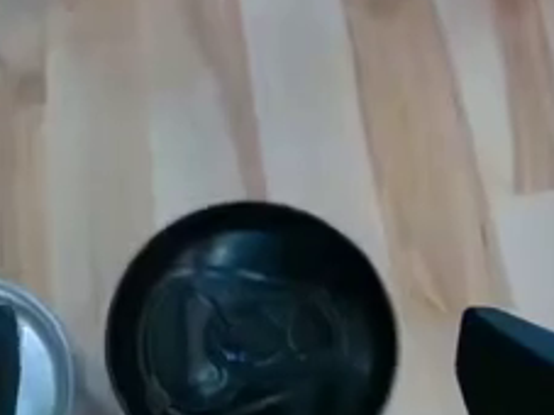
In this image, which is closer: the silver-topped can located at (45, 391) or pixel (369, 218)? the silver-topped can located at (45, 391)
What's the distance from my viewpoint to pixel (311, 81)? 13.9 in
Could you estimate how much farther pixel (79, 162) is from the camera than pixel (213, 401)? 7.4 in
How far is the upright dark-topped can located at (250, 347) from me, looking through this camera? 5.9 in
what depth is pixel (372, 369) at 5.9 in
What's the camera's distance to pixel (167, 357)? 5.8 in
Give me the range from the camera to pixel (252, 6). 14.4 in
